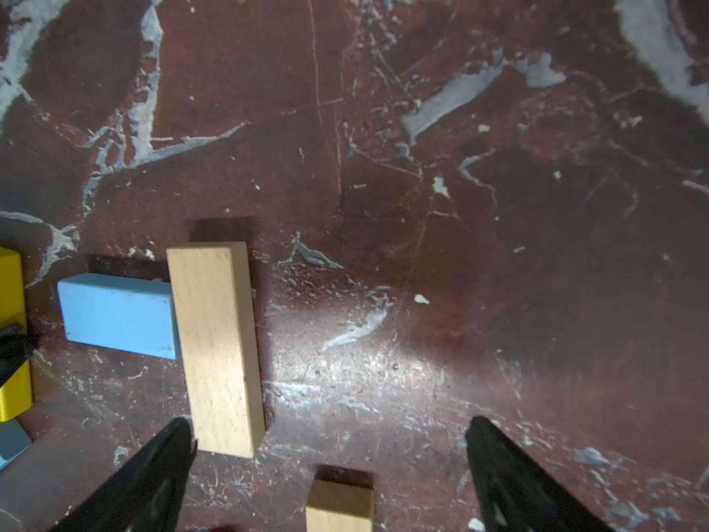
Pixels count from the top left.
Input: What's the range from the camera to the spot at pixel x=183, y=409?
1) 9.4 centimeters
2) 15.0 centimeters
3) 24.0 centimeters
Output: 2
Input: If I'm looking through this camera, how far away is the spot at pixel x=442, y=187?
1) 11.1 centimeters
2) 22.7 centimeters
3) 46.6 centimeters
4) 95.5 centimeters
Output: 1
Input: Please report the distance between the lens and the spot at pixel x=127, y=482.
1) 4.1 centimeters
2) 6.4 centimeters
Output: 2
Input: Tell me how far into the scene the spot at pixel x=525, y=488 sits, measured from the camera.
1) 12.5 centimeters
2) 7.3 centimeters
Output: 2
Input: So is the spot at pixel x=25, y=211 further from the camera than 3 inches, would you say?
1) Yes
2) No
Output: 1
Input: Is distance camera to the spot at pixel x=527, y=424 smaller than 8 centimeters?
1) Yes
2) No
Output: 2
